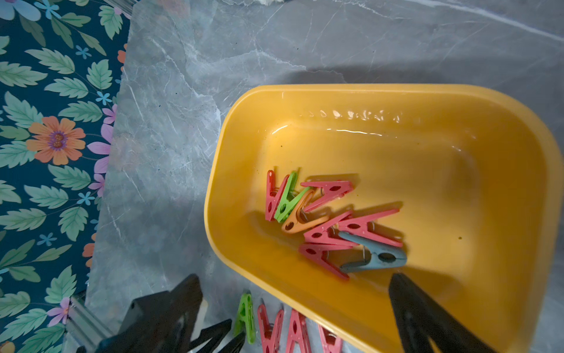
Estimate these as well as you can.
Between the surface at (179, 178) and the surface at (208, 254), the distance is 13.6 cm.
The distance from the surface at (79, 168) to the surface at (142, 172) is 23.9 cm.
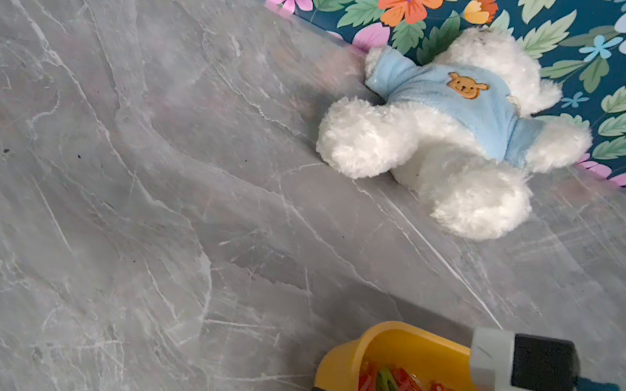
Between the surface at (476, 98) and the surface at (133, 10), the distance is 35.9 cm.
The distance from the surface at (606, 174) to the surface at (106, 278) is 82.4 cm.
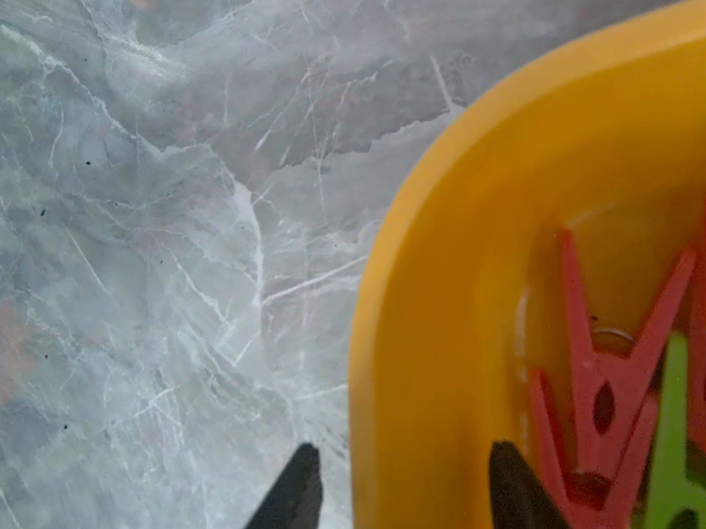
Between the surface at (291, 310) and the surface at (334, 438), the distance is 4.7 cm.
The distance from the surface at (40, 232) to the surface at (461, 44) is 27.8 cm.
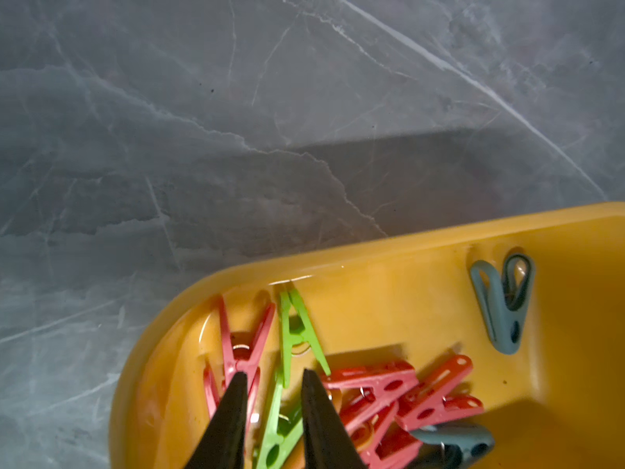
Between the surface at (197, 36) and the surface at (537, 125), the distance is 23.1 cm.
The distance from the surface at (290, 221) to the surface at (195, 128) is 7.3 cm.
